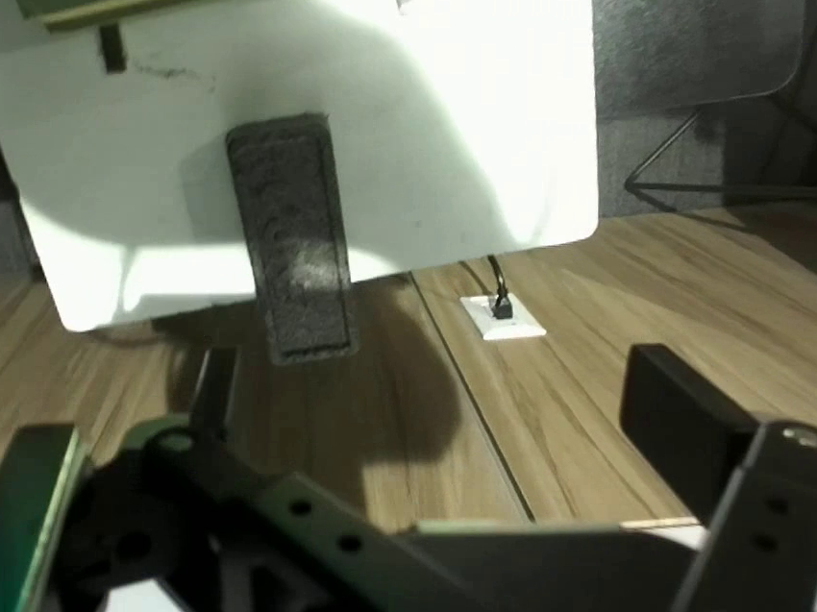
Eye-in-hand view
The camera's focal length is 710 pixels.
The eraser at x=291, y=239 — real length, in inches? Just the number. 4.9
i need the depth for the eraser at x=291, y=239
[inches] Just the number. 13.6
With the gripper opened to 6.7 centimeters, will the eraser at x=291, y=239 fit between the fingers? yep
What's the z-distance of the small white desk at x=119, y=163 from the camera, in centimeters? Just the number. 36.4
